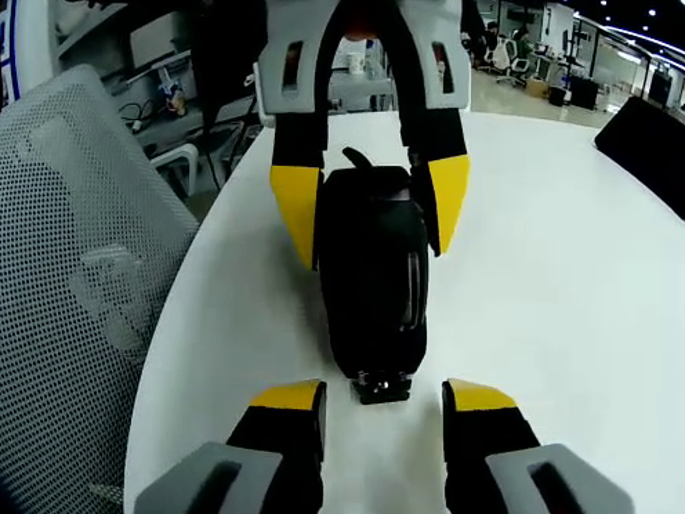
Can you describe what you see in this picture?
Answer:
A gripper with yellow-tipped fingers holds a dark object over a white tabletop, with a second pair of yellow-and-black fingers in the foreground, a mesh chair on the left and an office in the background.
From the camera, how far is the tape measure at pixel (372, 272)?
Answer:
Roughly 106 mm.
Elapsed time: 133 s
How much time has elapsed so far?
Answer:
133 seconds
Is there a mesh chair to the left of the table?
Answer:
Yes, there is a mesh chair on the left.
